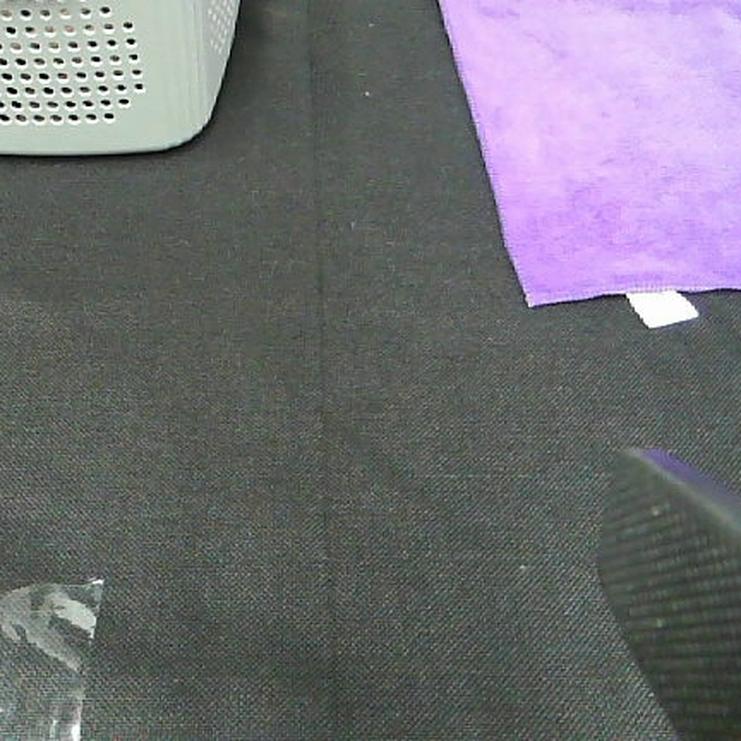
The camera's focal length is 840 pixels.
Compared with the fingertips, the tag sits off to the side by 0.185 metres to the right.
The gripper's remaining advance to be level with the tag is 0.263 metres.
